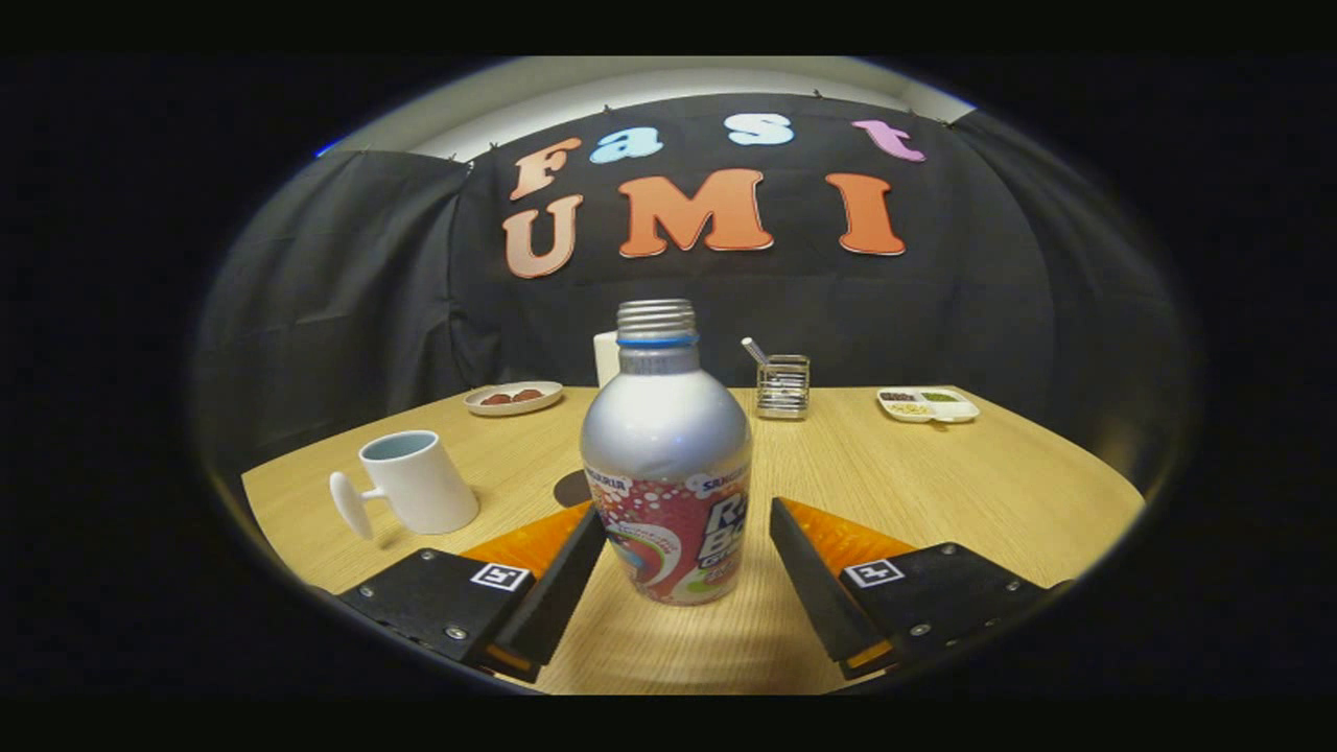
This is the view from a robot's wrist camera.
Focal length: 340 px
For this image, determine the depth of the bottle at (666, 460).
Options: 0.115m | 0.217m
0.115m
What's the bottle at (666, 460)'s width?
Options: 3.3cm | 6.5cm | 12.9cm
6.5cm
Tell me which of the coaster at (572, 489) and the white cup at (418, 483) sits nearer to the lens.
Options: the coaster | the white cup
the white cup
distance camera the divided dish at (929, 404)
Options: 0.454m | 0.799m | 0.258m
0.454m
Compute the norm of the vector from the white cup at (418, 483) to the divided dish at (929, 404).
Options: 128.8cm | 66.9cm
66.9cm
